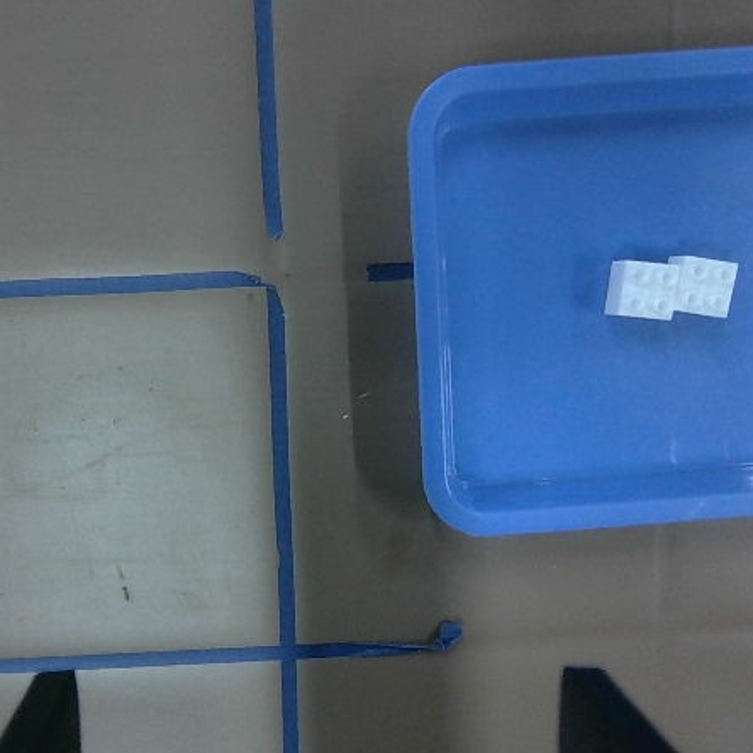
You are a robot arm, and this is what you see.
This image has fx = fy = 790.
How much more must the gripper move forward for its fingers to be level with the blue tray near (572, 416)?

33.2 cm.

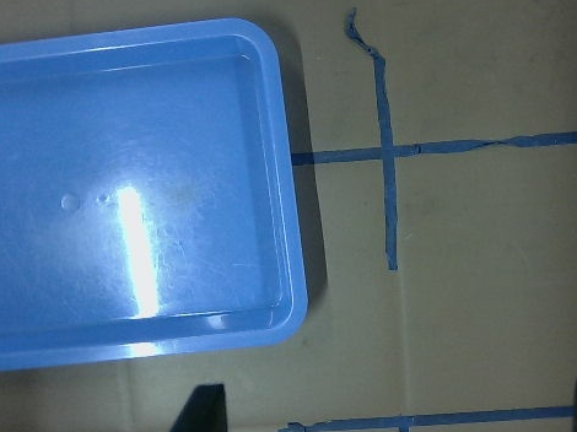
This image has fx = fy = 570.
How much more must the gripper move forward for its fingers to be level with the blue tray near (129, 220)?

33.1 cm.

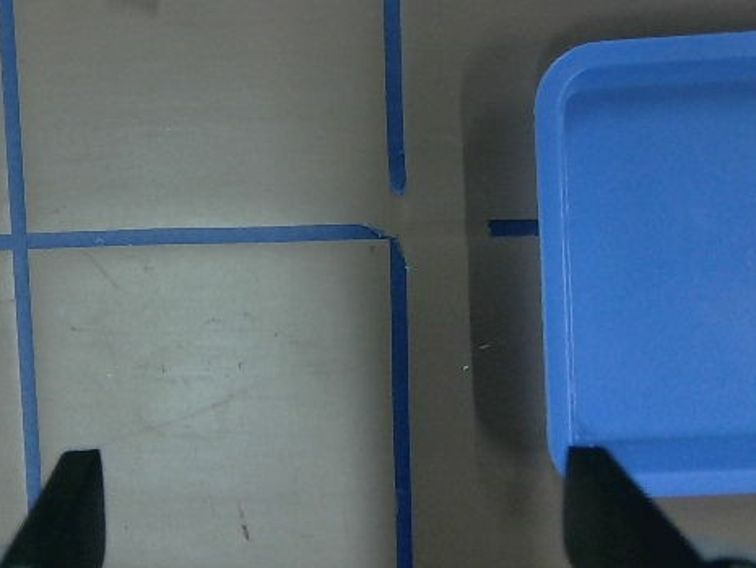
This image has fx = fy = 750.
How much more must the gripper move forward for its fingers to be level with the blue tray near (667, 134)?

30.2 cm.

